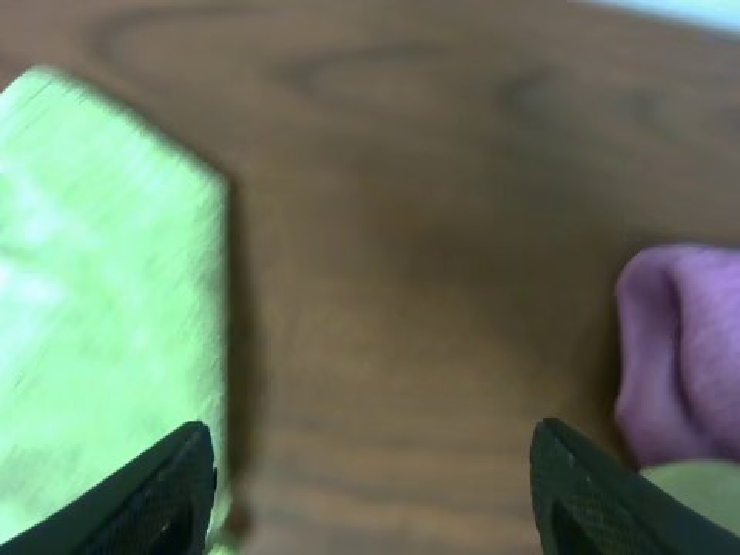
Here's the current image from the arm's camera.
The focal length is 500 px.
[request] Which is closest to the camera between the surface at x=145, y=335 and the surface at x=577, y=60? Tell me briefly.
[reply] the surface at x=145, y=335
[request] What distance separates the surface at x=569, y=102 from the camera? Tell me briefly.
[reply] Roughly 0.32 m from the viewpoint.
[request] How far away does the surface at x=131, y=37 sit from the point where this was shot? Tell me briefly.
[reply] Estimated at 0.27 m.
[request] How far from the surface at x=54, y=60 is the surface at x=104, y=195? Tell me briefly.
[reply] About 0.08 m apart.
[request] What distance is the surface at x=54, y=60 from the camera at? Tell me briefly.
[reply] I'd estimate 0.26 m.
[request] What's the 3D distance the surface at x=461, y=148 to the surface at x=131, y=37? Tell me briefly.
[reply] Approximately 0.20 m.
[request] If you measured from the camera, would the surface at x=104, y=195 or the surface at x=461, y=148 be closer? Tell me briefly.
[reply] Pretty sure it's the surface at x=104, y=195.
